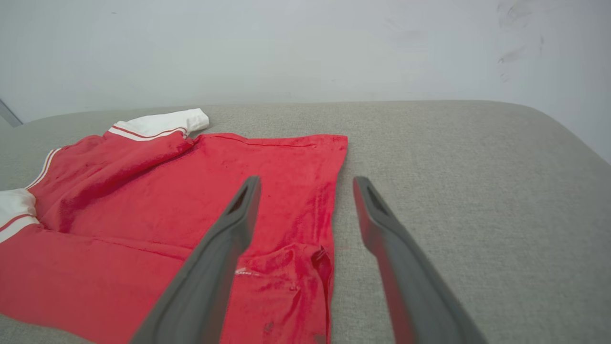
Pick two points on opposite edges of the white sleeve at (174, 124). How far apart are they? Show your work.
Real size ~ 14.8 cm
Edges: (115, 133), (208, 120)
Apparent size = sqrt((208 - 115)**2 + (133 - 120)**2) = 94 px
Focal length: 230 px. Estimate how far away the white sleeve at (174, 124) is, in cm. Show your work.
Distance from the camera = focal length * real size / apparent size = 230 * 14.8 / 94 = 36.2 cm
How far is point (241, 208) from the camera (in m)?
0.09
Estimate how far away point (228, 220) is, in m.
0.08
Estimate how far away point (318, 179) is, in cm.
24.2
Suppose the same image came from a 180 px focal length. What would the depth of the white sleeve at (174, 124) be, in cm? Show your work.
Distance from the camera = focal length * real size / apparent size = 180 * 14.8 / 94 = 28.3 cm
